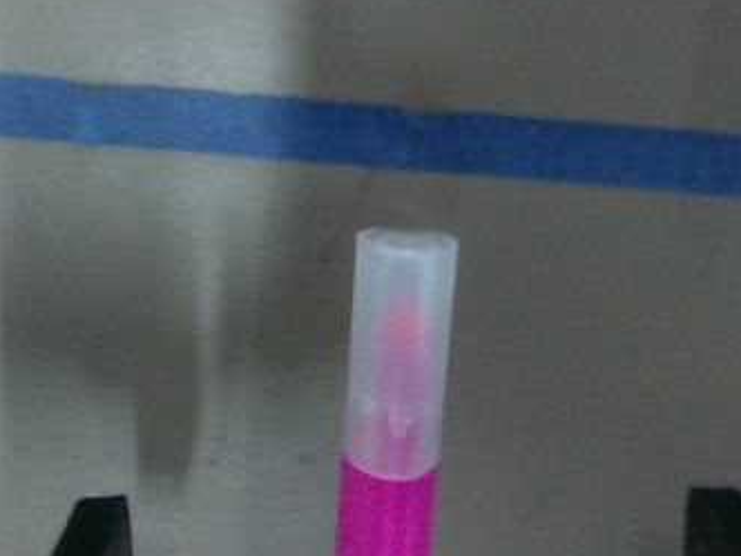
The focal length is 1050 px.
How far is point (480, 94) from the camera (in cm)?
16.3
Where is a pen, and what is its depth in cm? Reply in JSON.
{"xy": [402, 286], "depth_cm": 16.3}
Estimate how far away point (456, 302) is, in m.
0.170
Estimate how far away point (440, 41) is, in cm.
16.1
